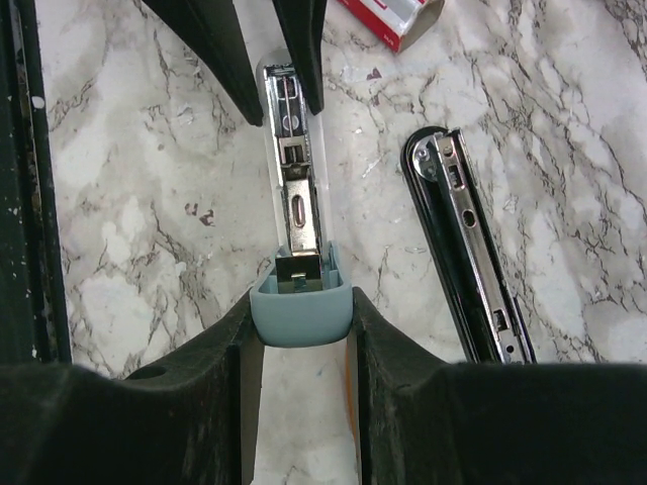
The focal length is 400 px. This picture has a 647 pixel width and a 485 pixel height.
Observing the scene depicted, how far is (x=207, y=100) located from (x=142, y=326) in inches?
5.70

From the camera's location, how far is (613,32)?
0.25 meters

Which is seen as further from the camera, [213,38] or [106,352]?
[106,352]

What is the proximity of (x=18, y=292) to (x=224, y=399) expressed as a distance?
0.23 metres

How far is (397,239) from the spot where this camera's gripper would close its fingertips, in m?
0.10

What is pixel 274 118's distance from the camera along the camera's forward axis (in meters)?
0.18

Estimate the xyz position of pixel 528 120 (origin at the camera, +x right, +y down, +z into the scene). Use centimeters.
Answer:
(12.4, -7.7, 24.2)

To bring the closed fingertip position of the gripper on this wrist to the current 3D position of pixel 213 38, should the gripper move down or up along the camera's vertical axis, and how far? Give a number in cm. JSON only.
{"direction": "up", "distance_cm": 9.5}

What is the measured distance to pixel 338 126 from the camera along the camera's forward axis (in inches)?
9.63

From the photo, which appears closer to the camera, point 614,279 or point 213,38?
point 213,38

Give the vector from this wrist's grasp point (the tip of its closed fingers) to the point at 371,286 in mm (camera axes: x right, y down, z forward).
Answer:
(32, 5, 86)

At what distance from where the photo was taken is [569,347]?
0.23 meters

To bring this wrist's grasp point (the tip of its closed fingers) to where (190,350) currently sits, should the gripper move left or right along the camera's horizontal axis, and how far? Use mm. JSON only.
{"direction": "left", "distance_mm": 24}

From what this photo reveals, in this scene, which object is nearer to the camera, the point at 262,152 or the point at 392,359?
the point at 392,359

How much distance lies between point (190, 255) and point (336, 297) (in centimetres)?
15.6

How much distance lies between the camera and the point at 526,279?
0.23 meters

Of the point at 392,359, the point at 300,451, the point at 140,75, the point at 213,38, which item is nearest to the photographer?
the point at 392,359

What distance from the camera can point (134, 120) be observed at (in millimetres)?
248

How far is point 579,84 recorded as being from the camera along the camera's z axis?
0.24 m

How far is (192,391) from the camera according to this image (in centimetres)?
6.4

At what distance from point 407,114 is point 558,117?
93 mm

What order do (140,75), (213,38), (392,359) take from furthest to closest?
(140,75)
(213,38)
(392,359)

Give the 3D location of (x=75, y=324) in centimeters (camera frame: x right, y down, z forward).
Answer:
(-15.2, 4.8, 23.7)

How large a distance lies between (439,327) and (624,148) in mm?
159

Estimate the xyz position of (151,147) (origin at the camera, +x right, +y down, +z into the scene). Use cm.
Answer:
(-11.0, -6.1, 24.6)

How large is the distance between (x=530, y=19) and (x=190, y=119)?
0.22 metres

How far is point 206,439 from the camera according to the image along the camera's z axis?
0.234 ft
